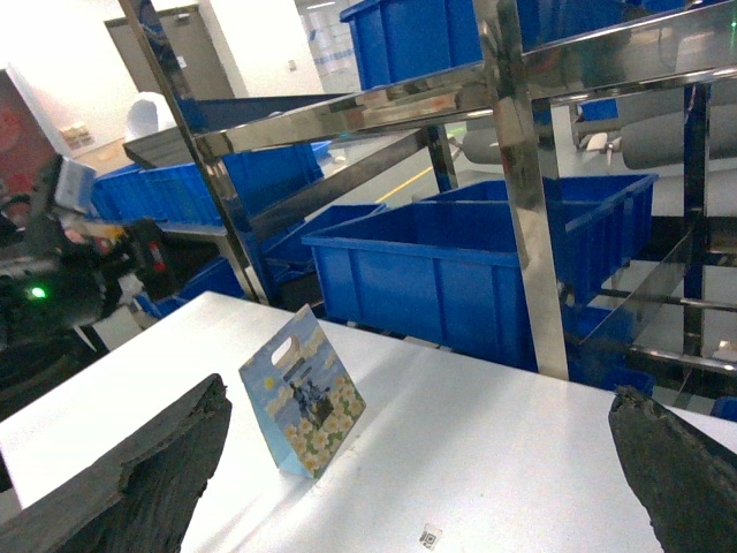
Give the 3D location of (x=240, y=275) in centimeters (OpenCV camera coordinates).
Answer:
(-30.4, -2.6, 101.2)

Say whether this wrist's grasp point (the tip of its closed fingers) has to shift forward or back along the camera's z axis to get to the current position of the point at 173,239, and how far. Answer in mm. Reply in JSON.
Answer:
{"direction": "forward", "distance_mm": 274}

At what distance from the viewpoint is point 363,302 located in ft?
2.781

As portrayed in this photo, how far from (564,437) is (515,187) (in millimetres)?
255

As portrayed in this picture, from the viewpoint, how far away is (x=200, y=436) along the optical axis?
0.085m

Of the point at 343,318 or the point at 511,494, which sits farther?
the point at 343,318

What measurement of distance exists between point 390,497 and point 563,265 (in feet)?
0.974

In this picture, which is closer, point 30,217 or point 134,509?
point 134,509

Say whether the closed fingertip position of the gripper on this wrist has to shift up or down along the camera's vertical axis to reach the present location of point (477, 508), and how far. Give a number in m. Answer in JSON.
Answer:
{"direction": "down", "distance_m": 0.183}

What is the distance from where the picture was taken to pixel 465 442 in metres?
0.495

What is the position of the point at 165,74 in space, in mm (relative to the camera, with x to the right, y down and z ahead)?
(-371, -372, 792)

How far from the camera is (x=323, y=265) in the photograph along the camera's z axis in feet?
2.927

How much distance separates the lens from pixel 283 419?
0.489 m

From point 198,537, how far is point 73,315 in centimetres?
29.4

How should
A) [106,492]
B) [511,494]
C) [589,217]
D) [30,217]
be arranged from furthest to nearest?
[589,217], [511,494], [30,217], [106,492]

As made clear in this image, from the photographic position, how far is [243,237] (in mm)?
924

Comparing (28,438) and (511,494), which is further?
(28,438)

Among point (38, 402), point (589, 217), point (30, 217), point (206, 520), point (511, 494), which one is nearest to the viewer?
point (30, 217)

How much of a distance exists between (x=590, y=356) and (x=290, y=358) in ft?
1.253

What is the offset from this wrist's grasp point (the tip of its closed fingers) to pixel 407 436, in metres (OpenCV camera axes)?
(0.024, 0.147, 0.424)

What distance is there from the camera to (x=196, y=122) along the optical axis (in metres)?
0.834

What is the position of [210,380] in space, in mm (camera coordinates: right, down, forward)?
(-34, 19, 92)

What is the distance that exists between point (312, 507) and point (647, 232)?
0.933 metres

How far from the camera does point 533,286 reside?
493 mm

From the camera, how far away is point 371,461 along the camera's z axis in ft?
1.670

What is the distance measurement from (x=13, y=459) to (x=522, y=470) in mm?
785

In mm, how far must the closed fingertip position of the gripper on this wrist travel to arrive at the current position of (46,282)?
327
